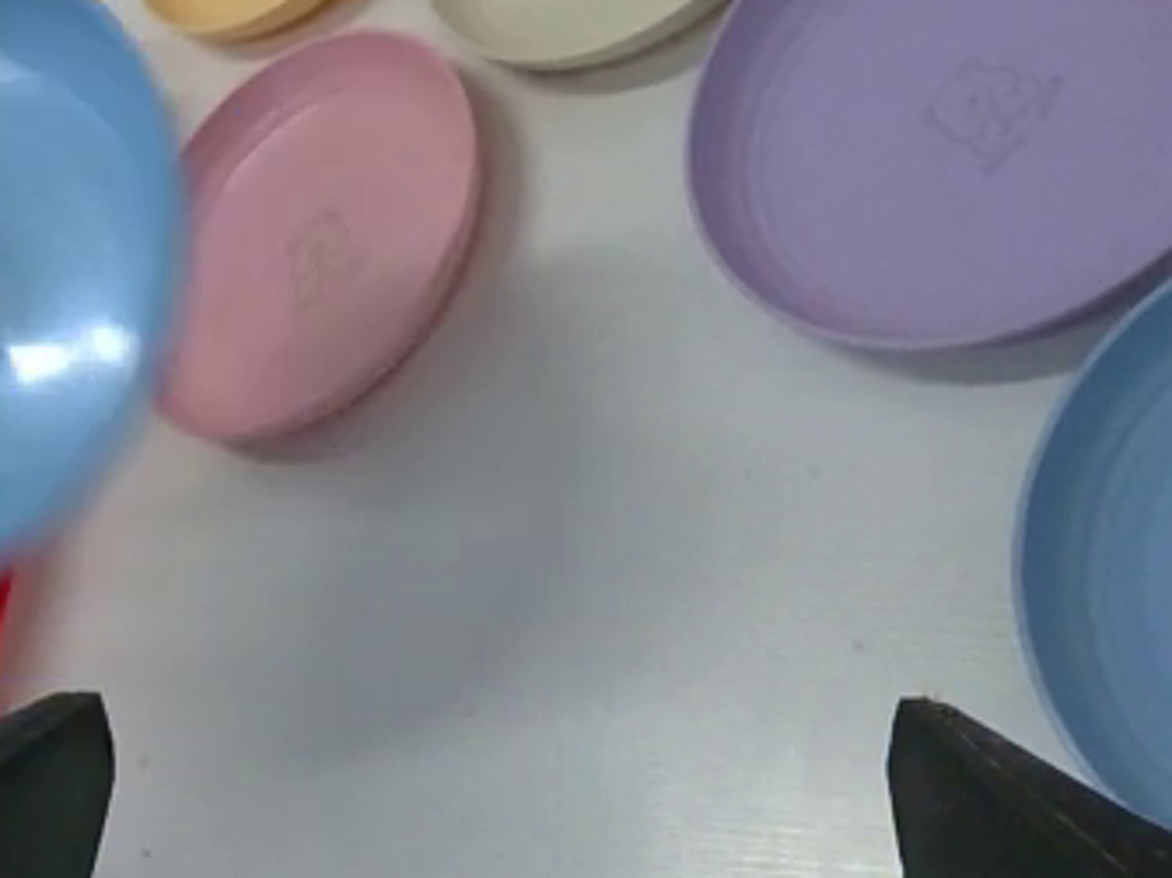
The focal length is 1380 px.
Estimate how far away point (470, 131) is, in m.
0.568
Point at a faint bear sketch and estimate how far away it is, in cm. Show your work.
Position in the image: (991, 106)
Opposite edges: (960, 145), (1019, 71)
Size in the image = √((1019 - 960)² + (145 - 71)²) = 95 px
Physical size ≈ 3.1 cm
Distance from the camera = focal length × physical size / size in the image = 1380 × 3.1 / 95 = 45.0 cm
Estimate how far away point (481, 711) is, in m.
0.492
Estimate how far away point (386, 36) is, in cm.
61.5
